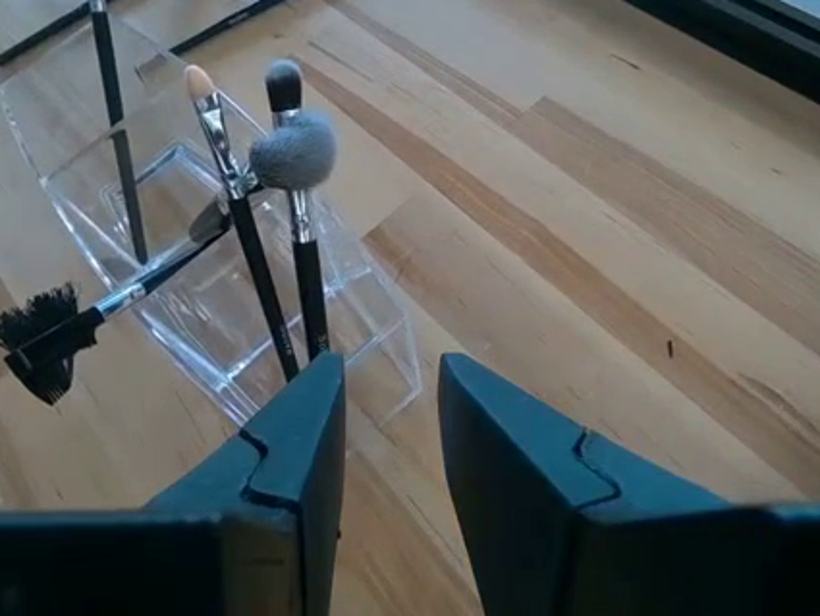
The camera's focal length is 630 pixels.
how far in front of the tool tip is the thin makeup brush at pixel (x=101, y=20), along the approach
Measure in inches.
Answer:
6.8 in
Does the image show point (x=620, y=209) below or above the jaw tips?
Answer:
above
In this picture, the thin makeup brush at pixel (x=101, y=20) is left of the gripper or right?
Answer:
left
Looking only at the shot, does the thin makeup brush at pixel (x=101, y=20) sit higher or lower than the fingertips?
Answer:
higher
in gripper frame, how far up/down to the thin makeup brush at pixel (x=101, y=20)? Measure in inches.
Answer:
up by 2.4 in
